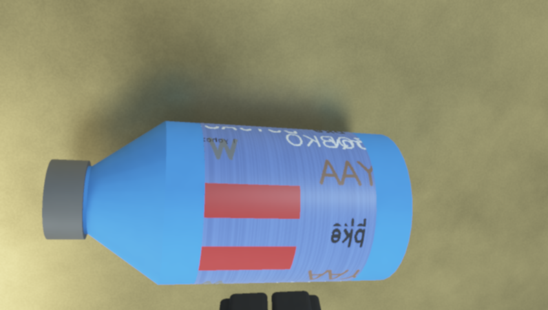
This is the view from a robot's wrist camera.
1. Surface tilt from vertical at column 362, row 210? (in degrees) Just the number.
64
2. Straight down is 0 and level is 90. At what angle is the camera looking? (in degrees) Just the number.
26
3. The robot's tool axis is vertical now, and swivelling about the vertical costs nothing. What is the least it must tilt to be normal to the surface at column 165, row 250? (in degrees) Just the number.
1
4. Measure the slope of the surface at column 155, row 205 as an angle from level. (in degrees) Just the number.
44
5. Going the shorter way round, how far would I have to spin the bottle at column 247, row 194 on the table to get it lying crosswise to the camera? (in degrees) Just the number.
8
